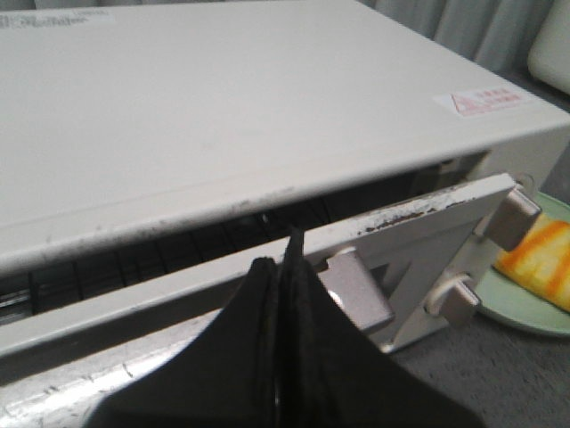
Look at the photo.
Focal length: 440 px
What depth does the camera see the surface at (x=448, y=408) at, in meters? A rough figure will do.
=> 0.06 meters
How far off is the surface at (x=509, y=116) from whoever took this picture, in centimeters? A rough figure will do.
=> 21 centimeters
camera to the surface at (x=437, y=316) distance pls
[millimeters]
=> 300 millimeters
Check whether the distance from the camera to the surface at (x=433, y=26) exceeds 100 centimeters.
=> no
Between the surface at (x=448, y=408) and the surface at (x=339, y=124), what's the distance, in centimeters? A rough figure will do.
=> 14 centimeters
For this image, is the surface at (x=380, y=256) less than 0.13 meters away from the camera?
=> no
